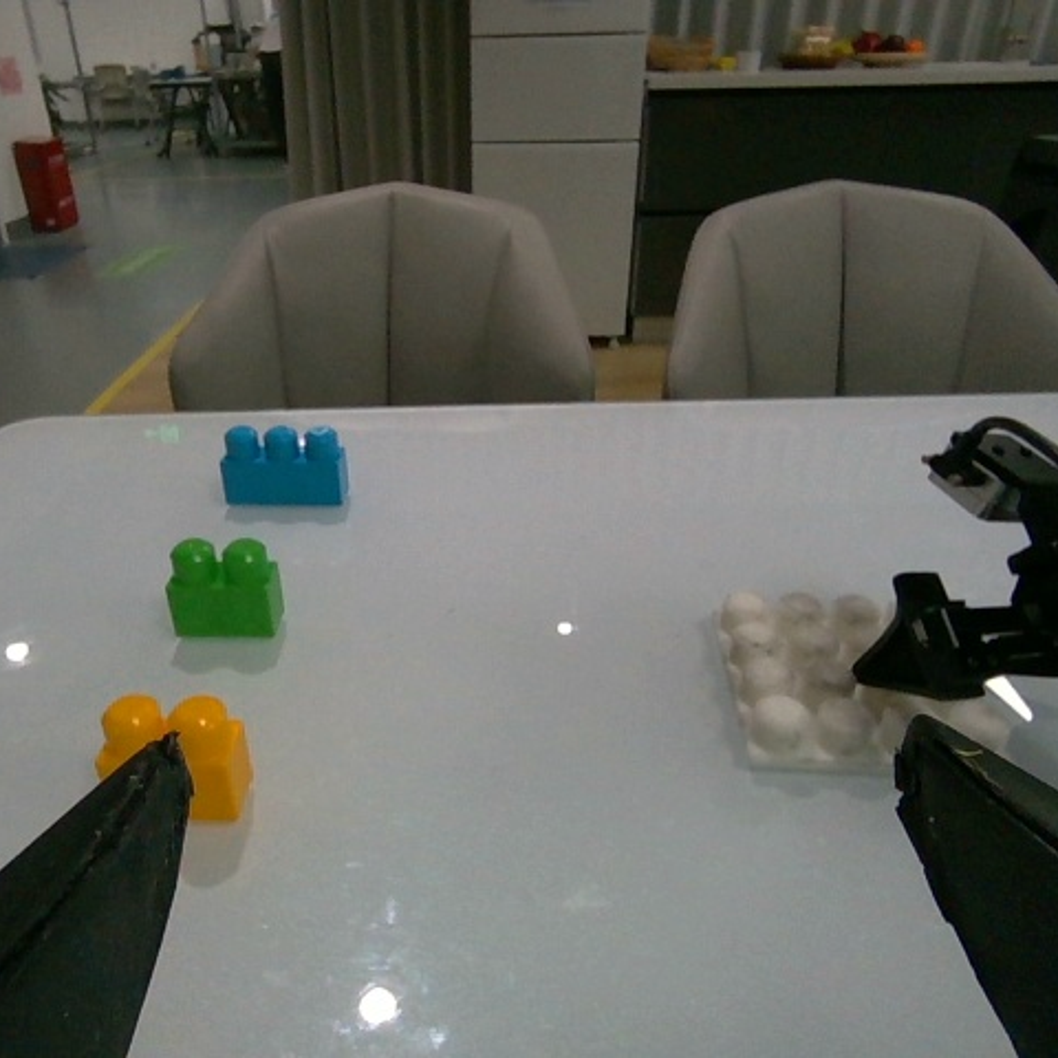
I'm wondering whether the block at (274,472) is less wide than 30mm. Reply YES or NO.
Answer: NO
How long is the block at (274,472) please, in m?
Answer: about 0.101m
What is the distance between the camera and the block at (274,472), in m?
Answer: about 0.707m
